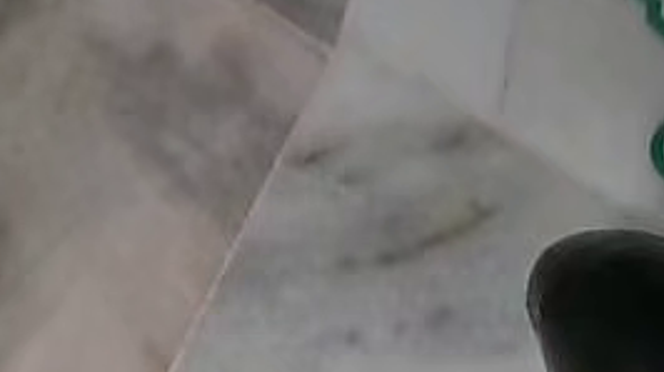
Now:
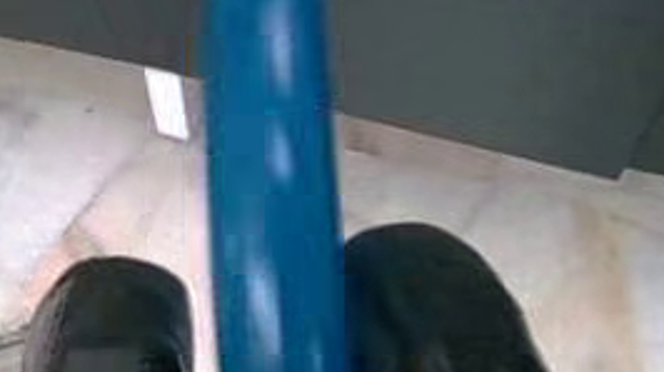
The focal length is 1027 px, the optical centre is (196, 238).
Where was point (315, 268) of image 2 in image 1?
moved
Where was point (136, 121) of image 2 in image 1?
out of view
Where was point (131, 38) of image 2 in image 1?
out of view
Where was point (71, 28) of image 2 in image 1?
out of view
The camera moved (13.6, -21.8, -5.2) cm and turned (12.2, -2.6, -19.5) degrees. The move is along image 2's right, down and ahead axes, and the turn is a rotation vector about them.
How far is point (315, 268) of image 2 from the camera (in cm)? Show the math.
Match in image 1: it moved, so can't triangulate
Estimated depth ≈ 7.6 cm
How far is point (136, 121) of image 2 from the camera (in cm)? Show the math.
Match in image 1: out of view, so can't triangulate
Estimated depth ≈ 100.7 cm
